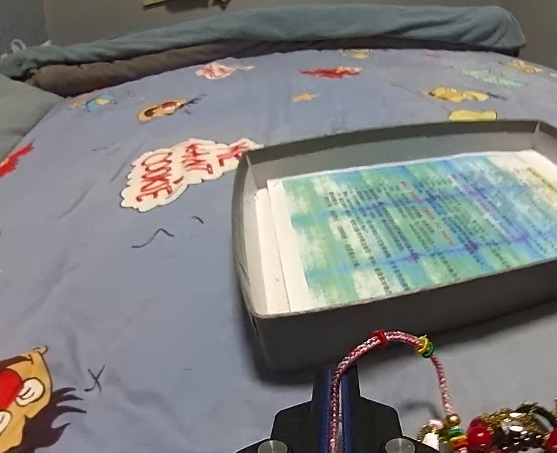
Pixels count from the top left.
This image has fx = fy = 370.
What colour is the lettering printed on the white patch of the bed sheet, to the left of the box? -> The lettering is red.
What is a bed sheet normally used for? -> It covers a mattress so that it's clean and comfortable to sleep on.
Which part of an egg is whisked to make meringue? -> The egg white
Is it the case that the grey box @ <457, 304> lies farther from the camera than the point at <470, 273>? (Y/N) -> N.
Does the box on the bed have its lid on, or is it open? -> Open, with no lid on
